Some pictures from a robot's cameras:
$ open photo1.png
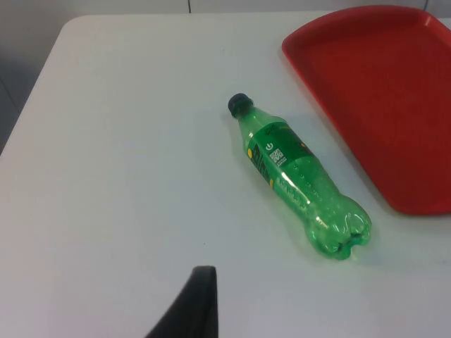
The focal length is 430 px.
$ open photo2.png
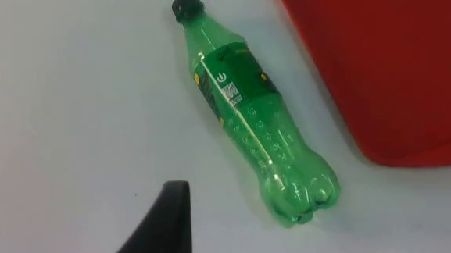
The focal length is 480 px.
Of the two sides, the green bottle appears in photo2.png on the right.
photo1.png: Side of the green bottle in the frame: right.
